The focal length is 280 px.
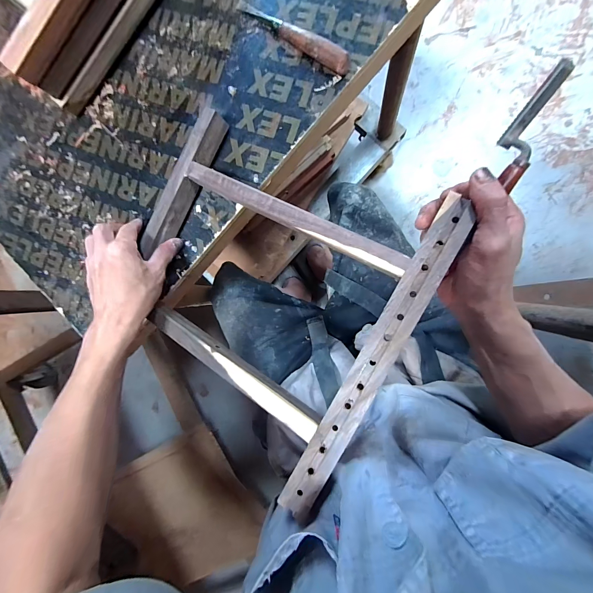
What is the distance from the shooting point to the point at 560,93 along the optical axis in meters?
0.913

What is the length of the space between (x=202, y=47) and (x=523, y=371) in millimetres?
536

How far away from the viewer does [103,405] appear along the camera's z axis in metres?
0.277

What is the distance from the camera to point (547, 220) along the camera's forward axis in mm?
935

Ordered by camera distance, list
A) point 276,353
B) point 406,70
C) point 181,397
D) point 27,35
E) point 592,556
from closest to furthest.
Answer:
1. point 592,556
2. point 27,35
3. point 276,353
4. point 406,70
5. point 181,397

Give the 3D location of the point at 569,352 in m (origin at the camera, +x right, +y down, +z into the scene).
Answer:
(0.817, 0.168, 0.851)

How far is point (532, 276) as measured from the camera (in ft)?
3.101

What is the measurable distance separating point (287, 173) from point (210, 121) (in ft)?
0.361

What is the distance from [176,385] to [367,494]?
826 mm

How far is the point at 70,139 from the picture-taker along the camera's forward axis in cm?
40.6

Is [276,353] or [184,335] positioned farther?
[276,353]

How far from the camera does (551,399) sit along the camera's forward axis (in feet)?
0.886

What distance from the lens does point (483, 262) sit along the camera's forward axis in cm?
23.5

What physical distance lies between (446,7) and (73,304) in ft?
4.501

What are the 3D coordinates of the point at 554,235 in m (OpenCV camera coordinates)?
(0.837, -0.199, 0.923)

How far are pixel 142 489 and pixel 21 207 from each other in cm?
99.7

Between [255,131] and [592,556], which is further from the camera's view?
[255,131]

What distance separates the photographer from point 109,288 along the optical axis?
0.980ft

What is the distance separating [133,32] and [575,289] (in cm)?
103.1

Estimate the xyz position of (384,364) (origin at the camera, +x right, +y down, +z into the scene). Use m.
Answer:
(0.079, 0.060, 0.253)

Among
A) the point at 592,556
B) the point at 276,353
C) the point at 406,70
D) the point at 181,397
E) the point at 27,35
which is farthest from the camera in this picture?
the point at 181,397

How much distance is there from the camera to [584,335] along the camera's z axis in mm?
415
